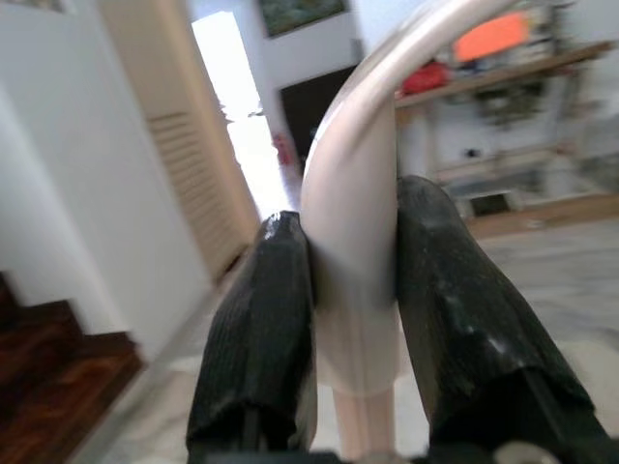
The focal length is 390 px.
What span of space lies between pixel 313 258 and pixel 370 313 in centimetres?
1.9

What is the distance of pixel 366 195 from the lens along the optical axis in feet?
0.241

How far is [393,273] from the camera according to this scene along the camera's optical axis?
8.3cm

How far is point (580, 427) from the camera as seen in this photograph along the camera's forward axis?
7.1 cm

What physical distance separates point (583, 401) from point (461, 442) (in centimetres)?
2.7

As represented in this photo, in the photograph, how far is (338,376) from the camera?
0.101 meters

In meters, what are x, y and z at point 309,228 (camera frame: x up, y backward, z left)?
(-0.001, -0.080, 0.000)

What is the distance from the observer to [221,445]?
3.50 inches

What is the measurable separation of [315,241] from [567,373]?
0.061m

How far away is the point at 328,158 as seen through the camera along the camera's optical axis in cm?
7.2

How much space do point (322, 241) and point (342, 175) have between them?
1.5 centimetres

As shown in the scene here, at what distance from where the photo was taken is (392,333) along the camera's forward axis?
93mm

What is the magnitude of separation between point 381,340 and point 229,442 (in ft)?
0.139

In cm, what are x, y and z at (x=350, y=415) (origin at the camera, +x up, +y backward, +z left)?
(-5.4, -10.9, -1.1)

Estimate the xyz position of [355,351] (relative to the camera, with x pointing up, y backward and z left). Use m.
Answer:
(-0.031, -0.095, -0.011)

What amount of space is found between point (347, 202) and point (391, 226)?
12 millimetres

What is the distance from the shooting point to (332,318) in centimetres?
9.1

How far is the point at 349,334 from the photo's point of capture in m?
0.092
